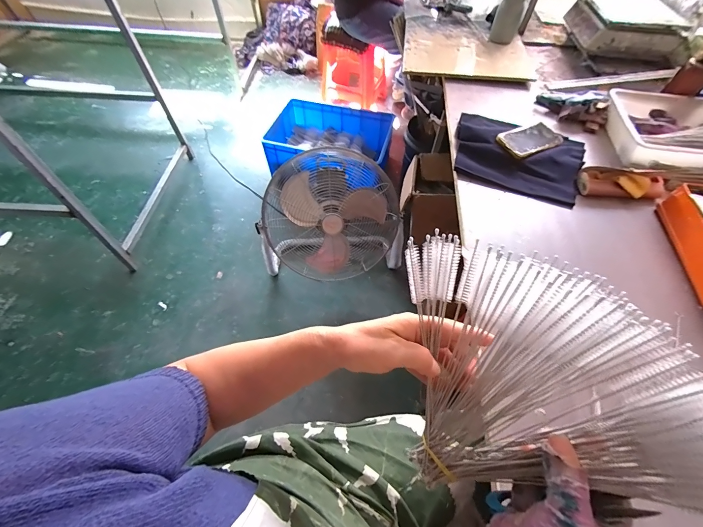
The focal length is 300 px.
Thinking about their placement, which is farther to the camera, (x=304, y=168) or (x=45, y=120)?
(x=45, y=120)

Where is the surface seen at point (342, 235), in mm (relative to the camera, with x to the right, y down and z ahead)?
(-35, -106, 1122)

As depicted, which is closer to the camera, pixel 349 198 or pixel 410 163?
pixel 349 198

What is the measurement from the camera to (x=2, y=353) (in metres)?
1.184

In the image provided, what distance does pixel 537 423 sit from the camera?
0.255m

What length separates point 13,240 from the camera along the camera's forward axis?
1175 mm

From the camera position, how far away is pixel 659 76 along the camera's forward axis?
2.757ft

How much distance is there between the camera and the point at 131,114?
1914 mm

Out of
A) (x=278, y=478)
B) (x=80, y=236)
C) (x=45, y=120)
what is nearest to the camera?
(x=278, y=478)

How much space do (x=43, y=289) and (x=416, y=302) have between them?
67.15 inches

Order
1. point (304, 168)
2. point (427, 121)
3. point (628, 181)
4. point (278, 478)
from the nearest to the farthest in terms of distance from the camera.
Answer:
point (278, 478)
point (628, 181)
point (304, 168)
point (427, 121)

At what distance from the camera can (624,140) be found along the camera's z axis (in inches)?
27.48

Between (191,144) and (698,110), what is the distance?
1911 mm

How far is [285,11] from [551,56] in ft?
5.063

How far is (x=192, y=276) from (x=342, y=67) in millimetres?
1518

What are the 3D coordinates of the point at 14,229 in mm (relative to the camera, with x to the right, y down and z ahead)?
(-1295, -131, 1153)

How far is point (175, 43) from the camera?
73.59 inches

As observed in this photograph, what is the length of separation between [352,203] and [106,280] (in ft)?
4.213

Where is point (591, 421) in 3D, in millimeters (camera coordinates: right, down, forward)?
(183, 121, 229)

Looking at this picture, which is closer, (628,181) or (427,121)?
(628,181)

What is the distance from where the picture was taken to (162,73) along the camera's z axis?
1662mm

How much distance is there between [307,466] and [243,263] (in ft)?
3.343

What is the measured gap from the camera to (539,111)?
0.801 m
